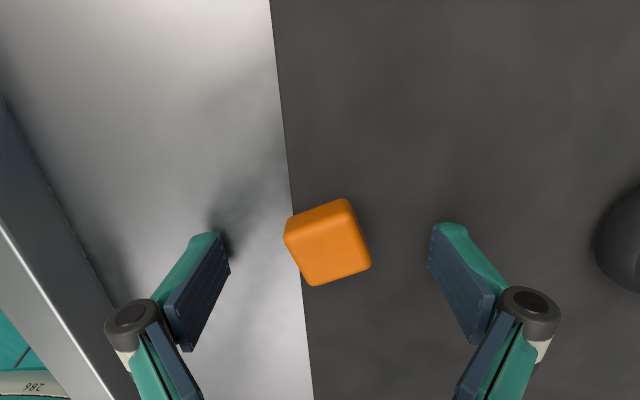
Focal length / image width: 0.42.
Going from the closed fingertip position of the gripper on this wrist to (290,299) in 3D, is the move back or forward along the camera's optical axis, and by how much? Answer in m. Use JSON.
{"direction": "forward", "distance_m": 0.021}

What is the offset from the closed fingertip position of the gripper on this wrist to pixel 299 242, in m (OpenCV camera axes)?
(-0.011, -0.006, -0.025)

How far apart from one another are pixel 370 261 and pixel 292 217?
3.7 cm

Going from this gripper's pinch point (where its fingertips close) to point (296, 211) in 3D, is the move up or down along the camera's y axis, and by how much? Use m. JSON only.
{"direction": "up", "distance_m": 0.018}

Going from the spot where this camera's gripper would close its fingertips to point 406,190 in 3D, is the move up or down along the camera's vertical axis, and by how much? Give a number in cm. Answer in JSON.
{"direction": "up", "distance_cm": 2.7}

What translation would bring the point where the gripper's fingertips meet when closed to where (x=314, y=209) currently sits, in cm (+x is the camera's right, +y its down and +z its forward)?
(-0.5, -1.9, -1.6)

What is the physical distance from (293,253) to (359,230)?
0.03 meters

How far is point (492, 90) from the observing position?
0.10 metres

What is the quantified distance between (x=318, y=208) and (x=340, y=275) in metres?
0.03

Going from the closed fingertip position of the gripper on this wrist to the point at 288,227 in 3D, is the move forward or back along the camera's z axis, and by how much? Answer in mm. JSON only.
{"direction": "back", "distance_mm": 21}

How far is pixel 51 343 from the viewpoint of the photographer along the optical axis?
0.13 meters

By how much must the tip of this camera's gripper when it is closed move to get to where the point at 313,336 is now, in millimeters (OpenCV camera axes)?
(-7, 55, 25)

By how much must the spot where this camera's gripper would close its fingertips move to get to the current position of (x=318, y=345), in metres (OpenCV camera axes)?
(-0.004, 0.062, 0.029)

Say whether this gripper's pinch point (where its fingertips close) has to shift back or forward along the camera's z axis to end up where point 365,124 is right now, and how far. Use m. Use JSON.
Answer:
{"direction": "back", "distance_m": 0.027}

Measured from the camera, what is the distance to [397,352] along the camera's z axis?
16.7 centimetres

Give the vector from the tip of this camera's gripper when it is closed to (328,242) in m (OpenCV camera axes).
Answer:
(0.000, -0.006, -0.025)

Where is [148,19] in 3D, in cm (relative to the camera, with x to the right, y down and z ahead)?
(-5.9, -6.2, 9.7)

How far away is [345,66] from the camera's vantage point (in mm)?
98

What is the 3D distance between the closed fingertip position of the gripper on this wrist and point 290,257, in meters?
0.02

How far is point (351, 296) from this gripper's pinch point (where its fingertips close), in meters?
0.03
